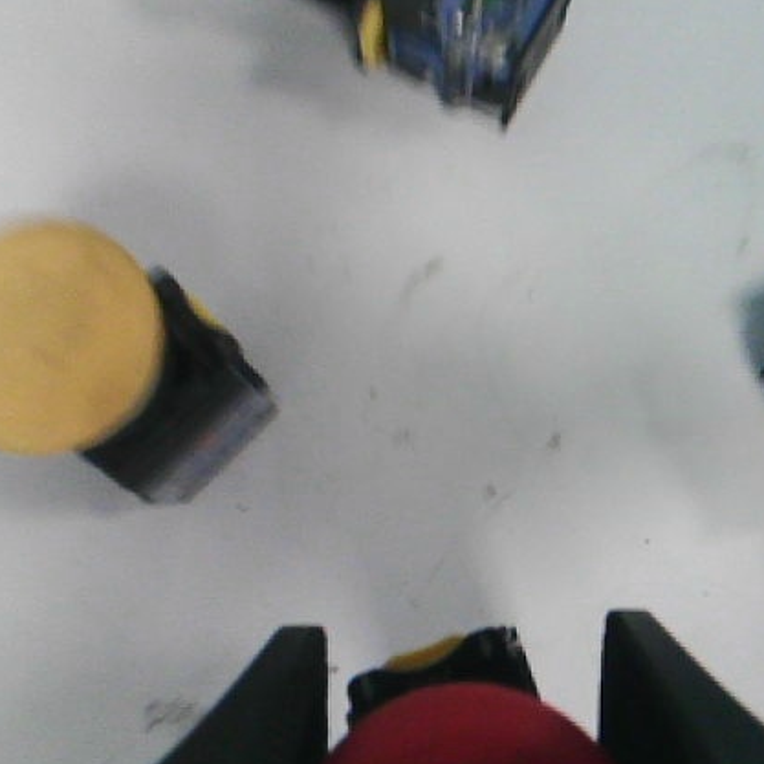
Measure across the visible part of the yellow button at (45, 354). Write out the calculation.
Real size ≈ 3.6 cm
Opposite edges: (45, 222), (45, 453)
Apparent size = 453 − 222 = 231 px
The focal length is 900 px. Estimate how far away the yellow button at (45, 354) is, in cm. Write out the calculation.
Distance from the camera = focal length × real size ÷ apparent size = 900 × 3.6 ÷ 231 = 14.0 cm
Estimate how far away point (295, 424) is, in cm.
21.3
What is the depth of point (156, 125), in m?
0.225
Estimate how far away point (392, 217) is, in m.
0.221
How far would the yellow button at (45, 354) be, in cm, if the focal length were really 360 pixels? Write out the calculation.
Distance from the camera = focal length × real size ÷ apparent size = 360 × 3.6 ÷ 231 = 5.6 cm
